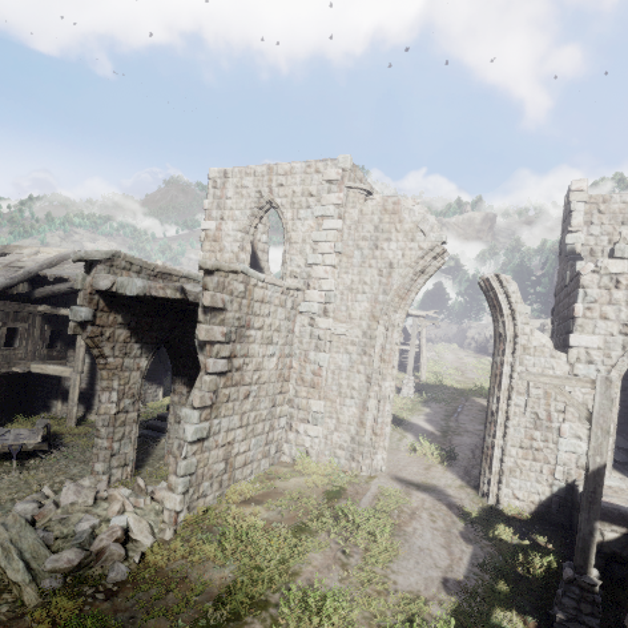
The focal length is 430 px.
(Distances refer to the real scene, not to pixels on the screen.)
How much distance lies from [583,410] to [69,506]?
1126 centimetres

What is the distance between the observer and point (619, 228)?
16628mm

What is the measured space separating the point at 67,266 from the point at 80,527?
15073mm

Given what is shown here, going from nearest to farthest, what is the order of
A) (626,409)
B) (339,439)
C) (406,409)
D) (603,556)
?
(603,556) < (339,439) < (626,409) < (406,409)

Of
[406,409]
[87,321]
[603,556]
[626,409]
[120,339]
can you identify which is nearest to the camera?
[603,556]

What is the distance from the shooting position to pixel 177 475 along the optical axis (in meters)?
10.1

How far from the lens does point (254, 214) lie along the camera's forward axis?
1620 centimetres

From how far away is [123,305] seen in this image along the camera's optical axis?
39.9ft

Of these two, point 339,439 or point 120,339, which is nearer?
point 120,339

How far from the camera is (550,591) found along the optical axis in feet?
28.8

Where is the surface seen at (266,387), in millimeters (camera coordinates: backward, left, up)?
(-13494, 1524, -2386)

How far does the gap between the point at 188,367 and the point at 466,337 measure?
53.5 m

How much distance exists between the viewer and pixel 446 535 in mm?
10384

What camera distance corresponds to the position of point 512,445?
12371mm

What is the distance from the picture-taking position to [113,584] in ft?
26.2

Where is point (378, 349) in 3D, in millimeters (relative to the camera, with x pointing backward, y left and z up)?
(-13992, -2109, -1185)

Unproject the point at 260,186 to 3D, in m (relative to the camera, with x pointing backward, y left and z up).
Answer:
(-16.26, 2.04, 4.73)

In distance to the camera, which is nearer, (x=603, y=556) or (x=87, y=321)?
(x=603, y=556)

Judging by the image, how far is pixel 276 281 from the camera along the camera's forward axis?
13508 mm

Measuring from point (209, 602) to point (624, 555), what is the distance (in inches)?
352

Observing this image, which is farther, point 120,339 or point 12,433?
point 12,433

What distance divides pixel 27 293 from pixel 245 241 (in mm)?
11564

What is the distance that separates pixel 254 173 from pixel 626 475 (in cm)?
1570
